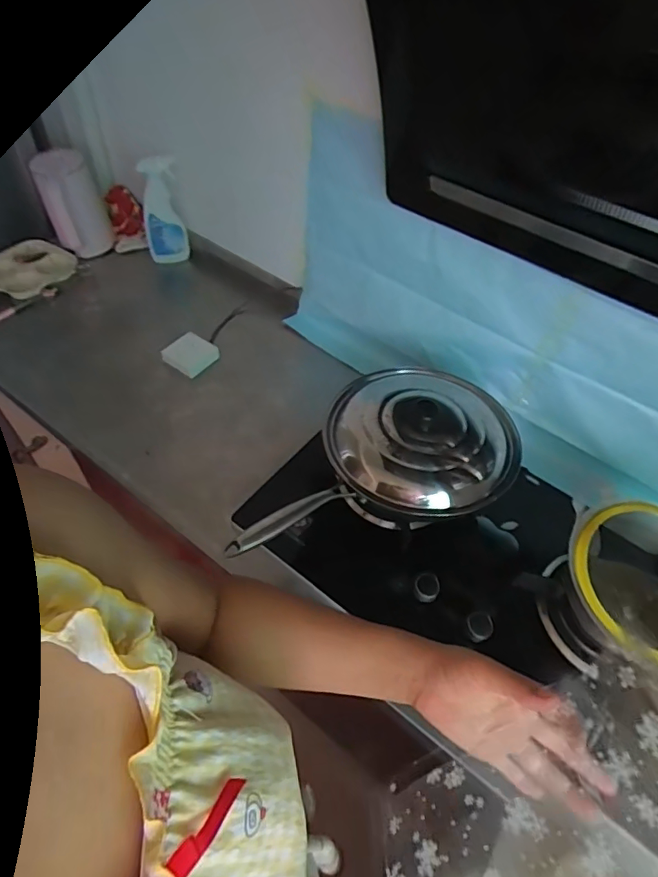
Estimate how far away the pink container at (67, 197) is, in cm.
115.8
